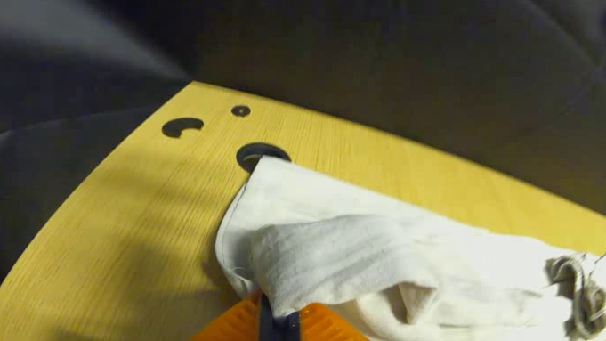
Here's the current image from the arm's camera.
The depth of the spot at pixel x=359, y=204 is 9.4 in.
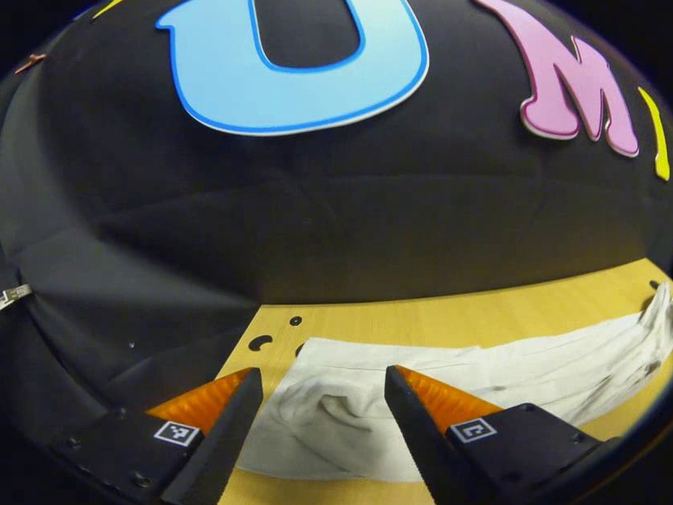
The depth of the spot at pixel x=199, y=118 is 9.1 in.
